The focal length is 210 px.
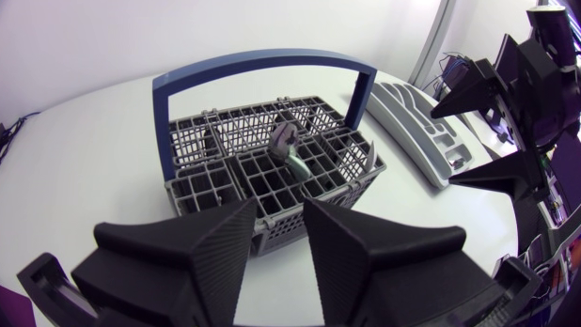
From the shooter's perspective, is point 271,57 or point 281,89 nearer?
point 271,57

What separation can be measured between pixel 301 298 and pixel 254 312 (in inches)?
2.33

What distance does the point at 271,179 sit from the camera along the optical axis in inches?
7.66

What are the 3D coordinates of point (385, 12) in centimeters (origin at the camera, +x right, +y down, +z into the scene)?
(44.6, -66.7, 71.4)

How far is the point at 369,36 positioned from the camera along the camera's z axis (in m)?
0.788

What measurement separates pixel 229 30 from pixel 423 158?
24.18 inches

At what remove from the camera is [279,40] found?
0.628m

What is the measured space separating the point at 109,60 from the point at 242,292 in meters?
0.636

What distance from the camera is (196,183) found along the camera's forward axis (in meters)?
0.170

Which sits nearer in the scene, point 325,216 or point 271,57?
point 325,216

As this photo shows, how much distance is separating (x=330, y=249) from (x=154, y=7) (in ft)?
2.031

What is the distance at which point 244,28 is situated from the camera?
53.9 cm

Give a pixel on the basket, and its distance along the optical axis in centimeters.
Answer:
(269, 159), 20.0 centimeters

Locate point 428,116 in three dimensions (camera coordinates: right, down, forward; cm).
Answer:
(46.7, -14.6, 59.8)

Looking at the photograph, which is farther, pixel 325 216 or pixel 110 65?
pixel 110 65

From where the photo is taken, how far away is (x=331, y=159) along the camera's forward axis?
0.230m

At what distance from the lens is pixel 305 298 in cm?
22.5

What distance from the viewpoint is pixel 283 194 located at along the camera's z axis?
18.4 cm
